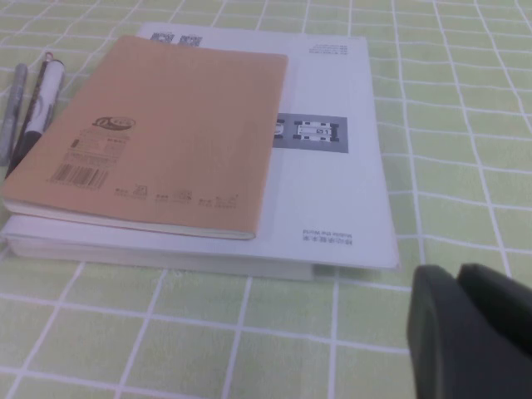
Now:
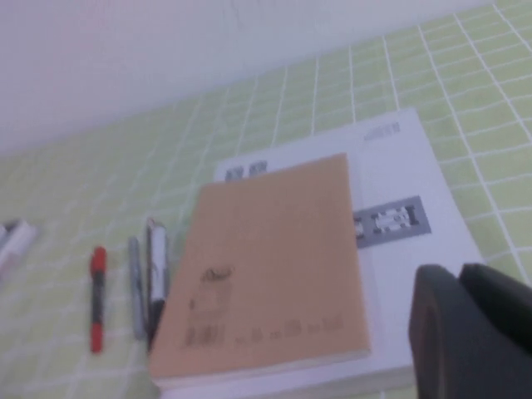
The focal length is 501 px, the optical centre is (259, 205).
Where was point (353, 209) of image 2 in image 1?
[279, 110]
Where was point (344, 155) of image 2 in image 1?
[285, 57]
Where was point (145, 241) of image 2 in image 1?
[37, 73]
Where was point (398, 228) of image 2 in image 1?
[318, 140]
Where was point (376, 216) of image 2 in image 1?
[299, 123]
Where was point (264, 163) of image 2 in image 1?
[198, 38]
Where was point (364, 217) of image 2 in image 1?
[288, 120]
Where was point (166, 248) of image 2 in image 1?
[60, 87]
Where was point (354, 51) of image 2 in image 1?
out of view
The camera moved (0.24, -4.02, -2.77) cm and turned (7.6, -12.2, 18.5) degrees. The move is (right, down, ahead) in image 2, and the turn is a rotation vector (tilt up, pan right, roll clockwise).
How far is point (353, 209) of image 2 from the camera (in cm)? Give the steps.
Match in image 1: (279, 110)
Lens distortion: small
Corrected for the turn = (279, 110) rotated by (-7.6, 12.2, -18.5) degrees = (364, 156)
Shift in y = 156 - 209 = -53 px
Pixels from centre = 156 - 205 = -49 px
Depth = (focal length * move down - pixels from centre * move ahead) / shift = (501 * (-4.02) - (-49) * (-2.77)) / (-53) = (-2014.02 - 135.73) / (-53) = -2149.75 / (-53) = 40.6 cm
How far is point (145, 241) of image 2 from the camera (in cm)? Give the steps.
Match in image 1: (37, 73)
Lens distortion: small
Corrected for the turn = (37, 73) rotated by (-7.6, 12.2, -18.5) degrees = (139, 202)
Shift in y = 202 - 241 = -39 px
Pixels from centre = 202 - 205 = -3 px
Depth = (focal length * move down - pixels from centre * move ahead) / shift = (501 * (-4.02) - (-3) * (-2.77)) / (-39) = (-2014.02 - 8.31) / (-39) = -2022.33 / (-39) = 51.9 cm
